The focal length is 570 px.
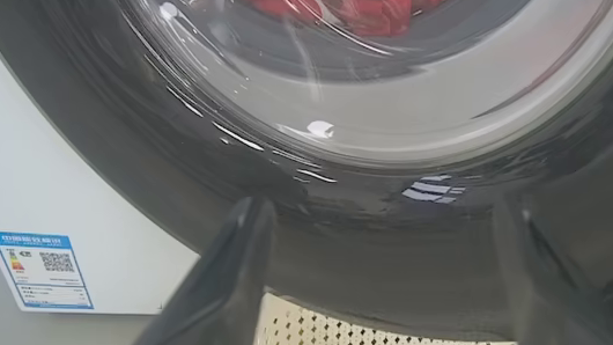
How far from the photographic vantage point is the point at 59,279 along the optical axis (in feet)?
1.930

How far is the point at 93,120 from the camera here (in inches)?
15.18

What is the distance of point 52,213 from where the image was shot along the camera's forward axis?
0.523 metres

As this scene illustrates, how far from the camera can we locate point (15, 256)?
0.568m

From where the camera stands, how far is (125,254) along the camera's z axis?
555mm

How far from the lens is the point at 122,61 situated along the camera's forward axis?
37.6cm

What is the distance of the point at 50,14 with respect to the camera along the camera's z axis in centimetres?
35.9
